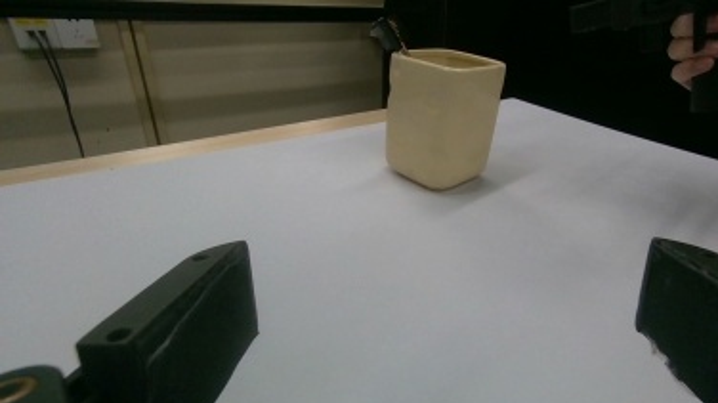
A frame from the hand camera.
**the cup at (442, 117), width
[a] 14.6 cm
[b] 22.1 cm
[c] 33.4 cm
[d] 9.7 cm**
d

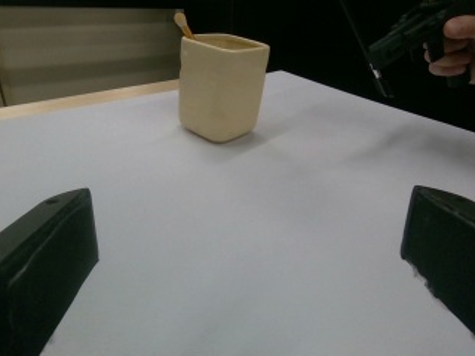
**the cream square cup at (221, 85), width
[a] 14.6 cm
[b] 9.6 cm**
b

